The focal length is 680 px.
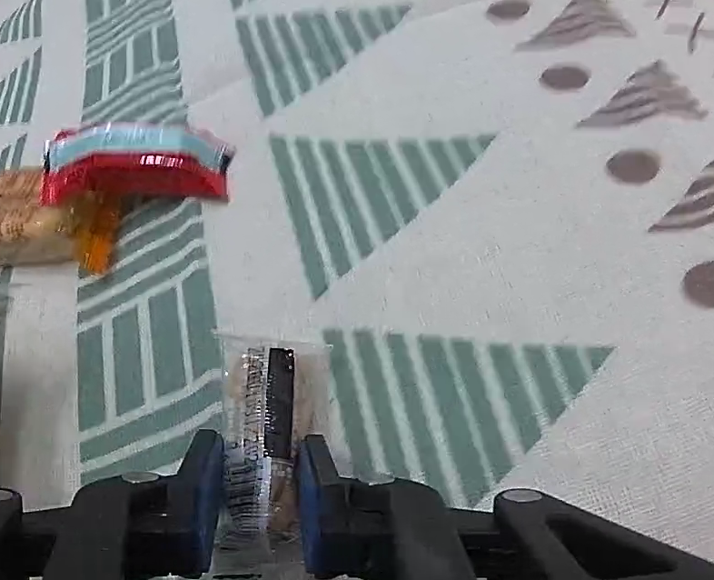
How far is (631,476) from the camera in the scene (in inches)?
5.79

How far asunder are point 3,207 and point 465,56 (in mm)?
182

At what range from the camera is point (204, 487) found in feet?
0.34

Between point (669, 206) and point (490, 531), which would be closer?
point (490, 531)

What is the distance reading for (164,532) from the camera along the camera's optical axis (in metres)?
0.09

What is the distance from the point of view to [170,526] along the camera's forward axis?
0.09m

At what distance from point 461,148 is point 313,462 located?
0.13 meters

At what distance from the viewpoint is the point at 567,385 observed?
0.17 m

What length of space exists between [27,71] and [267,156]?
0.621 feet

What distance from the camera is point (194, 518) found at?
9.2cm

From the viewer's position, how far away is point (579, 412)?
160 mm

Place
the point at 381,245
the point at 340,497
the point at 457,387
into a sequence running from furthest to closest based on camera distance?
the point at 381,245 → the point at 457,387 → the point at 340,497

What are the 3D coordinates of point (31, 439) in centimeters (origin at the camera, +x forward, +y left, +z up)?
(19.6, 10.3, -4.9)

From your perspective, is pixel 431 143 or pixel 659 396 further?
pixel 431 143

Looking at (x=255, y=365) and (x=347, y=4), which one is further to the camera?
(x=347, y=4)

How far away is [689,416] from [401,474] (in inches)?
2.88

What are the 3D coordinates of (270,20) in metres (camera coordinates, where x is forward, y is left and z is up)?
(0.281, 0.036, 0.119)

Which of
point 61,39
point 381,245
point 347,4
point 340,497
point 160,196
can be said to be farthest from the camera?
point 61,39

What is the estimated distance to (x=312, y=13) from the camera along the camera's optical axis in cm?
27.5

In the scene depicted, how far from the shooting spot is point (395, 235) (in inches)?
8.00

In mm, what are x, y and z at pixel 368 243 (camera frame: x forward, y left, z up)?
(204, -3, 14)

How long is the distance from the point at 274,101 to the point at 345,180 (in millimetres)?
55

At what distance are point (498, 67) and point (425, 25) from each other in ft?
0.13
